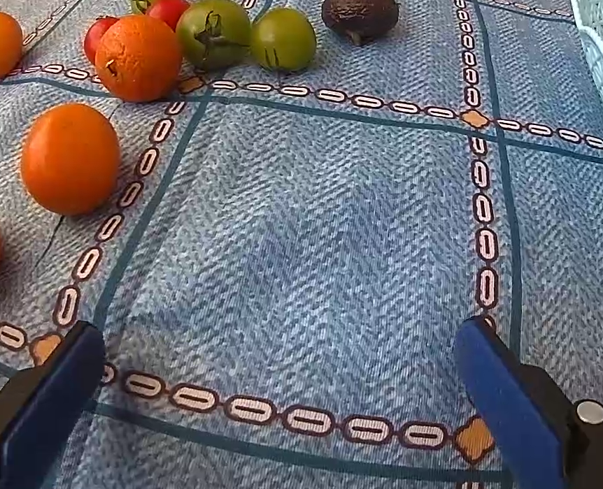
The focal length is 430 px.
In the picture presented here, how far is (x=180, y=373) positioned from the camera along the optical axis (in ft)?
0.38

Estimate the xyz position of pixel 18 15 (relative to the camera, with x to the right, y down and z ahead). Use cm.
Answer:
(-19.3, -15.2, 21.6)

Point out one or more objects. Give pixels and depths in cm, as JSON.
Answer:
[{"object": "dark avocado", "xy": [359, 15], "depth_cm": 18.1}, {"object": "bed", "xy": [318, 242], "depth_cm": 13.8}]

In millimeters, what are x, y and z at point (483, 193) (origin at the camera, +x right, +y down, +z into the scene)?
(69, -18, 151)

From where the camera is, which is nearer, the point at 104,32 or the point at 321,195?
the point at 321,195

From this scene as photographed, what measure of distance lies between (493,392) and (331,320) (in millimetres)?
52

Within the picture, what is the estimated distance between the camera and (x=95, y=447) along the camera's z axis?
10.0 centimetres

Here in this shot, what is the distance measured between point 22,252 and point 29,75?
0.11m

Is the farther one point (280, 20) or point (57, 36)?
point (57, 36)

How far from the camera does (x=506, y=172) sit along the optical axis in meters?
0.16

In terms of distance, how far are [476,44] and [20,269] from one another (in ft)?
0.79

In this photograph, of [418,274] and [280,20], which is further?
[280,20]

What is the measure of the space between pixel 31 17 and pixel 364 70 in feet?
0.74

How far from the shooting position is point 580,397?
0.361 ft

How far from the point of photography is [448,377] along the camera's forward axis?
0.385ft

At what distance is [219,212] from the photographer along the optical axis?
14.3cm

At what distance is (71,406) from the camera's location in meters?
0.09

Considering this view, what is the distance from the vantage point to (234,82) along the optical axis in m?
0.18
